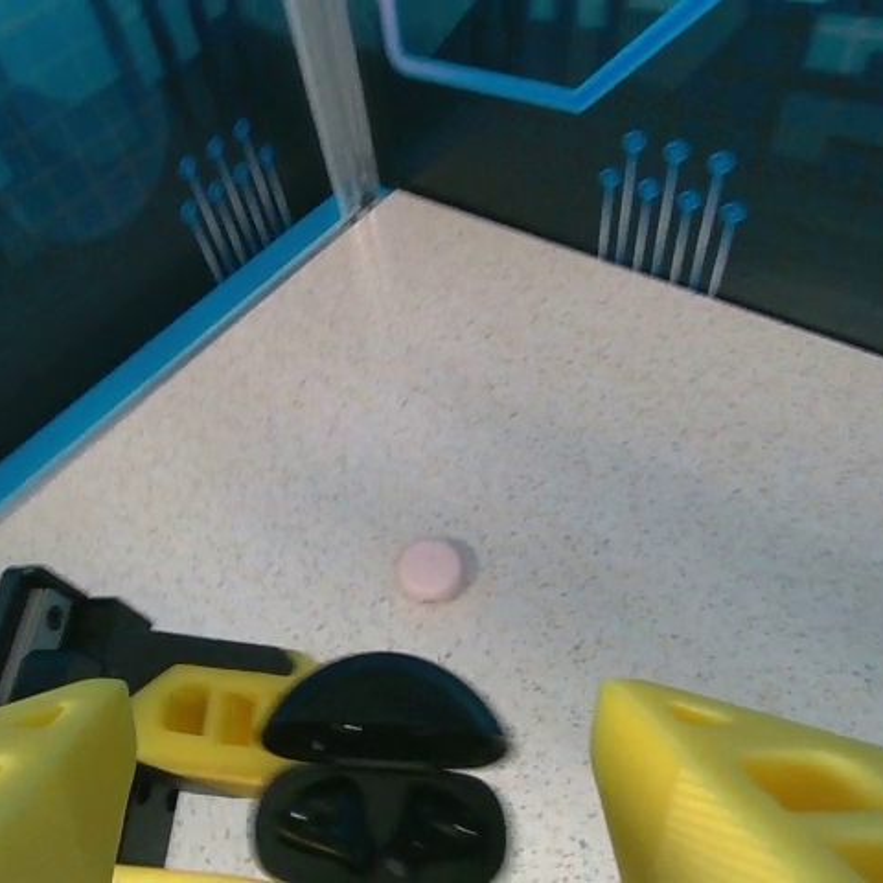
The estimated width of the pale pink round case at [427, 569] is 5 cm.
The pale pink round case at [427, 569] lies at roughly 51 cm from the camera.
